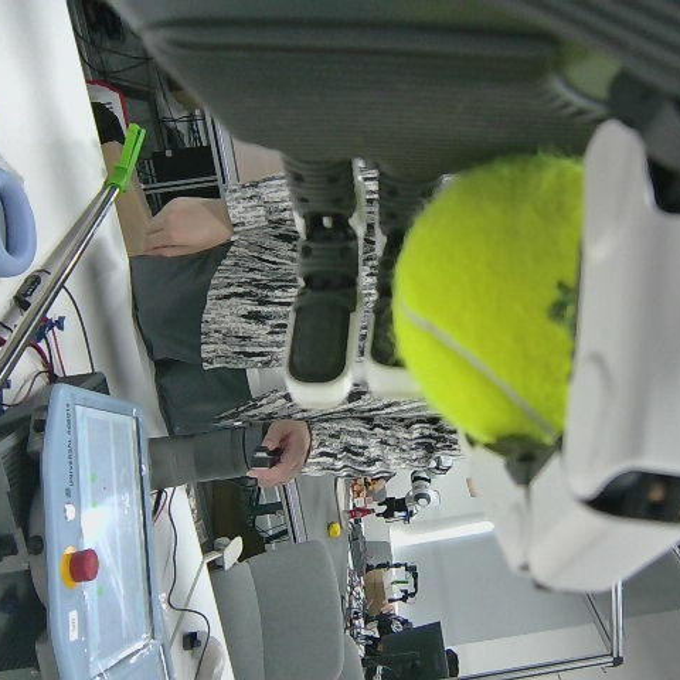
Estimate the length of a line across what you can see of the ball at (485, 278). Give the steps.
True size ≈ 4.6 cm
Endpoints: (476, 439), (493, 162)
Size in the image = √((493 - 476)² + (439 - 162)²) = 278 px
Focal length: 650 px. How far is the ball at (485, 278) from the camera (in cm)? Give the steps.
Depth = focal length × true size / size in the image = 650 × 4.6 / 278 = 10.8 cm
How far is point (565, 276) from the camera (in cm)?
10.1
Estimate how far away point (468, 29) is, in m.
0.077
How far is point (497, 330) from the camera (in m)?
0.104
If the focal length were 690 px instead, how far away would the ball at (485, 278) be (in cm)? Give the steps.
Depth = focal length × true size / size in the image = 690 × 4.6 / 278 = 11.4 cm
